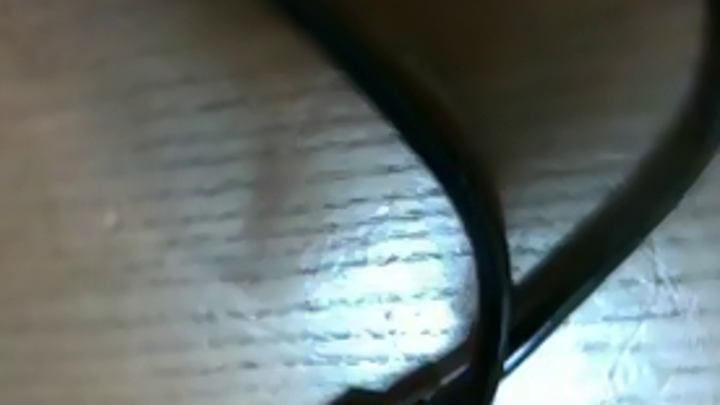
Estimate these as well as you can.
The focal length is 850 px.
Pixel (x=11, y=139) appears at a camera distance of 11.3 cm.
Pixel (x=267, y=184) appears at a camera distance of 11.1 cm.
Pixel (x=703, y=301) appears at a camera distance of 11.0 cm.
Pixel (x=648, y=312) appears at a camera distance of 11.2 cm.
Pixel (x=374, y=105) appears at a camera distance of 10.5 cm.
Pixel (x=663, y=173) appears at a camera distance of 10.4 cm.
